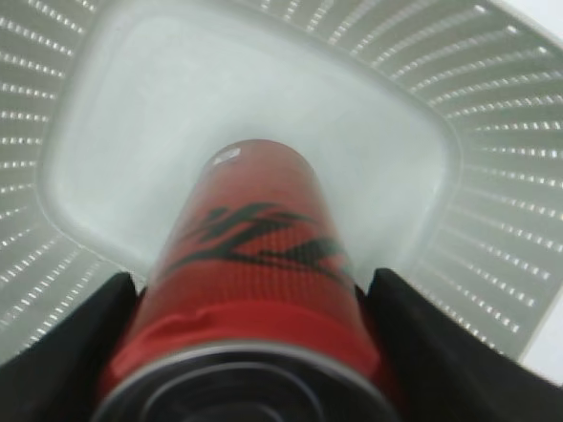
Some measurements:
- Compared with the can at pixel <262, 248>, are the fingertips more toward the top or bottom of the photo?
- bottom
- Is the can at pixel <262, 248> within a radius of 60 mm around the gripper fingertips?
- yes
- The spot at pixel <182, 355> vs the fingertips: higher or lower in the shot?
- lower
